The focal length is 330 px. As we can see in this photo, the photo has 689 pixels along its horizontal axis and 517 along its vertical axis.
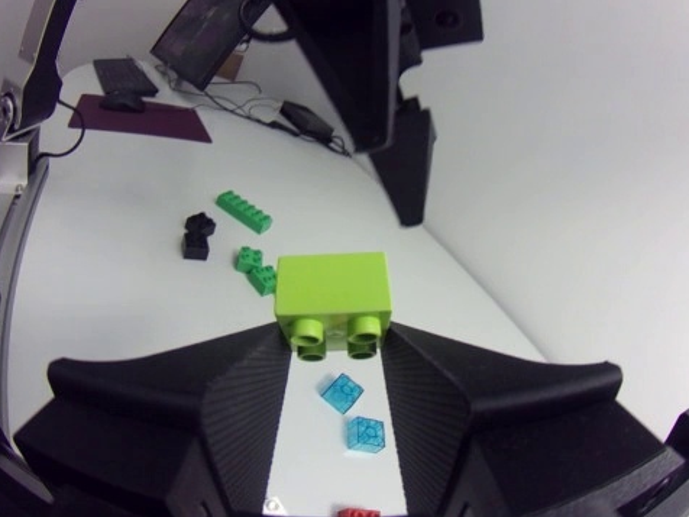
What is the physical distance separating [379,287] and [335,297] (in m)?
0.012

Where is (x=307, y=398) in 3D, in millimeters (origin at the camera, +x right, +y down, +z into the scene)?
(-37, 145, 316)

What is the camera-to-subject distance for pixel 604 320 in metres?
0.545

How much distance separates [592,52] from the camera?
489 millimetres

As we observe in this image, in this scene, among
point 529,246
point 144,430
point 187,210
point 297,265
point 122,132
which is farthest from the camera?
point 529,246

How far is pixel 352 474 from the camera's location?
0.871ft

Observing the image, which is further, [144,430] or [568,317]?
[568,317]

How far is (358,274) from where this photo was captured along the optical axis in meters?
0.087

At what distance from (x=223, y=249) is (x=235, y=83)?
1.251 meters

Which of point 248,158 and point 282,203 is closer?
point 282,203

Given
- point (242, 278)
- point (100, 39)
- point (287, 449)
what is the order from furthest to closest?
point (100, 39)
point (242, 278)
point (287, 449)

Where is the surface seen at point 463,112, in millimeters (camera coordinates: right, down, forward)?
(326, -392, 790)

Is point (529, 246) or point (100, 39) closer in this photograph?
point (529, 246)

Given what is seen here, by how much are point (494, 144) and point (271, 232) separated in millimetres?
591

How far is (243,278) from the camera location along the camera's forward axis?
0.411 m

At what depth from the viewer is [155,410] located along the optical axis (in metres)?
0.037

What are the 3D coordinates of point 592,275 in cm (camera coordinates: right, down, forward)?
(53.9, 4.6, 56.8)

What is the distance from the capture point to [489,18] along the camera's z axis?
2.218ft

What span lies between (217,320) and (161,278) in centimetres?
8.5

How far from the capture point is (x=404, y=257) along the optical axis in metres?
0.687

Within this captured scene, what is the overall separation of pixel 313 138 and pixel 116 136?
694 mm

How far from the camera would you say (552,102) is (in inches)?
23.66
